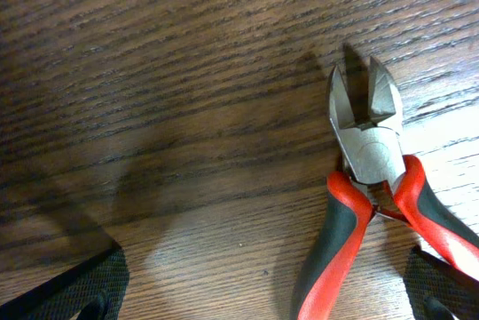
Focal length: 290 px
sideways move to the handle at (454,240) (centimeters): right 5.2
